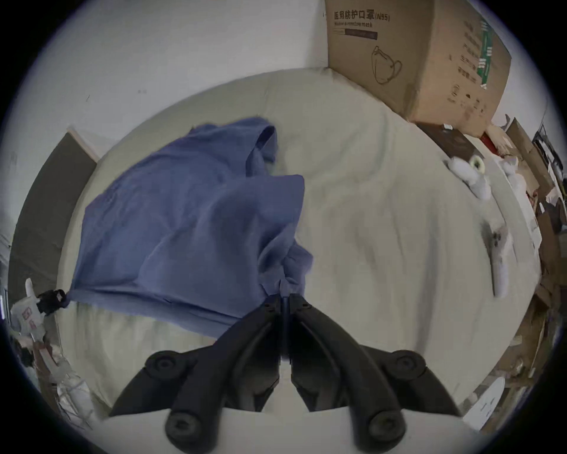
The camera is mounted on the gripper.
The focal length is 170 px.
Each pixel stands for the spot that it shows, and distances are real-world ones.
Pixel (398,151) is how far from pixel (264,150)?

about 0.236 meters

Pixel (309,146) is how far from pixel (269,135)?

about 0.072 meters

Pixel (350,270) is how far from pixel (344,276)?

about 0.009 meters

